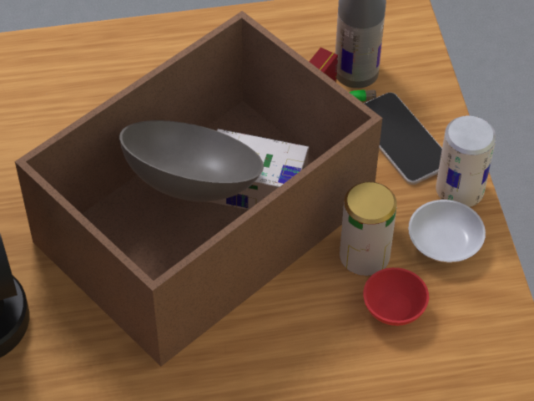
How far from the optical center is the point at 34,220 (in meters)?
1.752

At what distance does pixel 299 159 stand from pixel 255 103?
0.527ft

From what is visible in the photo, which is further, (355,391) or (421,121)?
(421,121)

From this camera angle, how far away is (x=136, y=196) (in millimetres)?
1854

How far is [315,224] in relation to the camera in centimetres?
177.1

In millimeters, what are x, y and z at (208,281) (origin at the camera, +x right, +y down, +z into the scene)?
(-71, 98, 1650)

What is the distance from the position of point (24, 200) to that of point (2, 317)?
15.0cm

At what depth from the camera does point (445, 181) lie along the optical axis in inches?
71.57

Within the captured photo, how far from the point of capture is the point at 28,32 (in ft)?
6.708

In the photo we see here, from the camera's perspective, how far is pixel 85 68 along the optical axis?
6.562 ft

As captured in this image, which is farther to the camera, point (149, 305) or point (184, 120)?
point (184, 120)

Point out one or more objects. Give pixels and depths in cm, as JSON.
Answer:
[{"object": "bowl", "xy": [446, 230], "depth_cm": 182.1}]

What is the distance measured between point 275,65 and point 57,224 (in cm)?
37.1

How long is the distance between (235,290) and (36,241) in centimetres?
28.1

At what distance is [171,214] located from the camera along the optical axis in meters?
1.837

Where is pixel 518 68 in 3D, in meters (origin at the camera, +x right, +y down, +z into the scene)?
(0.553, -0.289, 3.006)

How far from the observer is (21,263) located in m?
1.791

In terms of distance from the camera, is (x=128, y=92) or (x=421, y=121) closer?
(x=128, y=92)
